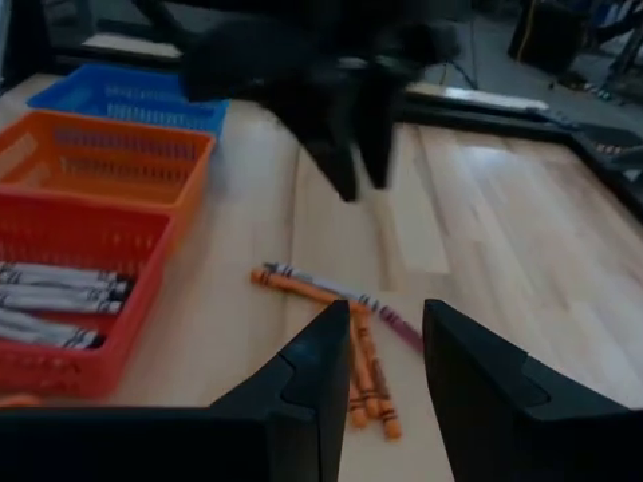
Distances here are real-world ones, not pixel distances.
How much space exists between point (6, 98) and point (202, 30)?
42.7 centimetres

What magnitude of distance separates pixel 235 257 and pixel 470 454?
28.7cm

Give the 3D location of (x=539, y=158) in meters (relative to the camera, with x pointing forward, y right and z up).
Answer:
(0.574, 0.294, 0.111)

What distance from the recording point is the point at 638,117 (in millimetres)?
3437

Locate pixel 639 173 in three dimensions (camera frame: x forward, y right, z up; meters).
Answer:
(0.546, 0.416, 0.088)

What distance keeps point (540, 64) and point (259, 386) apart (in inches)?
190.49

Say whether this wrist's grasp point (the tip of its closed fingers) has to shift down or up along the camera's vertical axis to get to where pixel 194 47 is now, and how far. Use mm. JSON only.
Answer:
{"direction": "up", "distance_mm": 105}

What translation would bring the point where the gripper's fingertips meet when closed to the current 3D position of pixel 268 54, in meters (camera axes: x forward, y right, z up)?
(0.087, -0.039, 0.102)

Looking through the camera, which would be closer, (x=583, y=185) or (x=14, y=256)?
(x=14, y=256)

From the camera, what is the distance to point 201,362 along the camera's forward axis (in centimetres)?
26.8

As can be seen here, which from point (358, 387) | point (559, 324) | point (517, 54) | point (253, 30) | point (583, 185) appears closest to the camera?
point (253, 30)

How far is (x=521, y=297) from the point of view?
35.0 cm

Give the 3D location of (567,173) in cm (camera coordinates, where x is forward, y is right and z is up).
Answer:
(55.2, 32.1, 8.8)

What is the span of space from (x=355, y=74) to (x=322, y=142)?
42 millimetres

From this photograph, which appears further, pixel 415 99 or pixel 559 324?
pixel 415 99

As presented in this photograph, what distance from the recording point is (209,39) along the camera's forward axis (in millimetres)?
192

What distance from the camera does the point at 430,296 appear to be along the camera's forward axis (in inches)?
13.30

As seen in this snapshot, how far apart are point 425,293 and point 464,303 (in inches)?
1.23

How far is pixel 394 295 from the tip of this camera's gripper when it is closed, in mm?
230

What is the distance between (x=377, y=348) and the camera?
291 millimetres

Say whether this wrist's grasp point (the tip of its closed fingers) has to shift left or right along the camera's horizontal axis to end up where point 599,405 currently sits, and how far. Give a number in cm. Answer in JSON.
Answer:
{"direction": "right", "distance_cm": 2.1}

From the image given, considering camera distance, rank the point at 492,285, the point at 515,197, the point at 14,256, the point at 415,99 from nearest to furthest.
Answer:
the point at 14,256, the point at 492,285, the point at 515,197, the point at 415,99

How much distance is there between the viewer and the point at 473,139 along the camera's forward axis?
1.941 feet

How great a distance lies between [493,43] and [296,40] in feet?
16.42

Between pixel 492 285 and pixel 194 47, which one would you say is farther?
pixel 492 285

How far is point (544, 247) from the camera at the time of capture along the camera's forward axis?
0.41 metres

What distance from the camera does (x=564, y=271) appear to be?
386 mm
